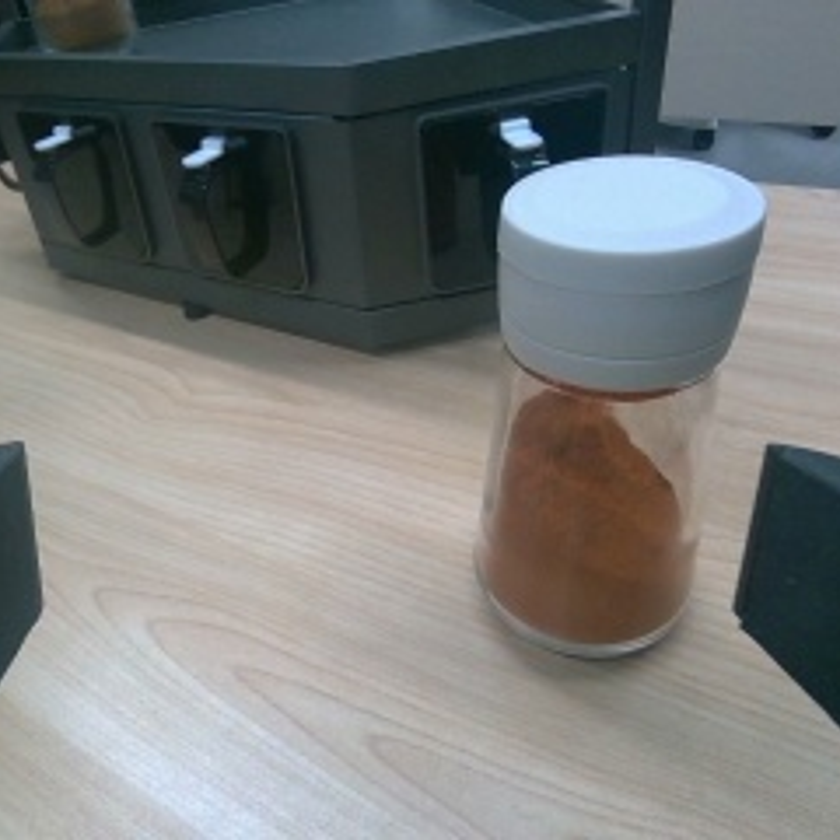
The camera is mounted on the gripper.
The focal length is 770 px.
The orange spice jar measures 51 millimeters across.
The longest measurement of the orange spice jar is around 133 millimeters.
